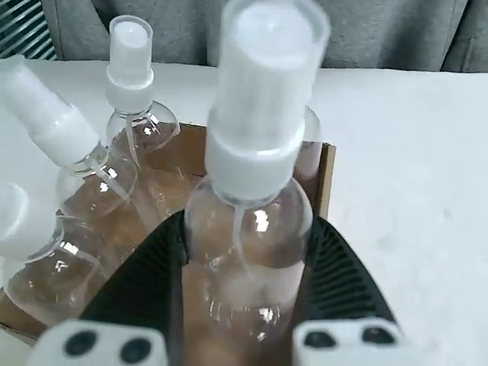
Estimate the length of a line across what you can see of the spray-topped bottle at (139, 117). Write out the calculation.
True size ≈ 3.4 cm
Opposite edges: (107, 126), (168, 109)
Size in pixels = √((168 - 107)² + (126 - 109)²) = 63 px
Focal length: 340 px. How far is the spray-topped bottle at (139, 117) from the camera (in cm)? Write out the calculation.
Depth = focal length × true size / size in pixels = 340 × 3.4 / 63 = 18.3 cm
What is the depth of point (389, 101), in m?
0.34
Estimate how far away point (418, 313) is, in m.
0.21
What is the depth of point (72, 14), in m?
0.38
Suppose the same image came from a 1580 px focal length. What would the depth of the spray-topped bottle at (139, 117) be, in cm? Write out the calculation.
Depth = focal length × true size / size in pixels = 1580 × 3.4 / 63 = 85.3 cm
